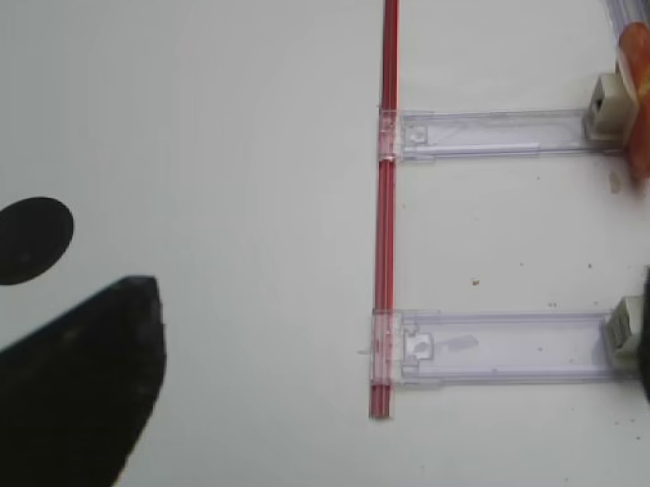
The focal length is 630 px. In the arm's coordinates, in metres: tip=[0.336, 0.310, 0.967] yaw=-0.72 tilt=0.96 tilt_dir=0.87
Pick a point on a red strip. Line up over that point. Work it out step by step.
Red strip: at (386, 226)
Going straight down, the gripper lands at: (412, 481)
Offset right in the picture: about -0.012 m
Offset up in the picture: about 0.137 m
Picture right, in the arm's axes = (cos(yaw), sin(yaw)) = (cos(-0.72), sin(-0.72)) = (0.752, -0.659)
Picture up, in the arm's axes = (-sin(yaw), cos(yaw)) = (0.659, 0.752)
Move = offset right * picture right + offset up * picture up = -0.012 * (0.752, -0.659) + 0.137 * (0.659, 0.752) = (0.081, 0.111) m
Target = tip + move = (0.336, 0.310) + (0.081, 0.111) = (0.417, 0.421) m
Distance to move = sqrt(0.081^2 + 0.111^2) = 0.137 m
Lined up before the move (within 0.02 m)? 0.137 >= 0.02, so no
